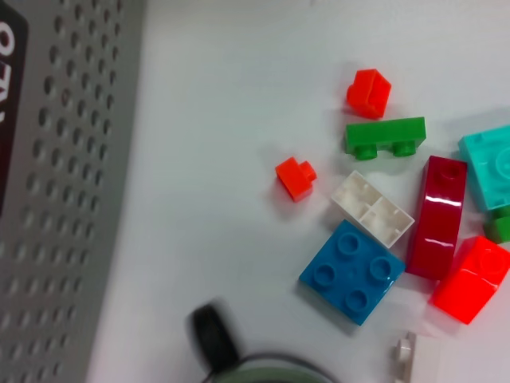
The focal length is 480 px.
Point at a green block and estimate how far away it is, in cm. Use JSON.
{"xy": [397, 136], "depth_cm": 20.0}
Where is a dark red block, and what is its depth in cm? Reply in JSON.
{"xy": [433, 242], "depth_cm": 19.5}
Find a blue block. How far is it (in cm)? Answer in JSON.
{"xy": [353, 270], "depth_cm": 19.6}
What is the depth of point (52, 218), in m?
0.16
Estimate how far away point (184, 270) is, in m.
0.22
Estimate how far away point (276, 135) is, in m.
0.22
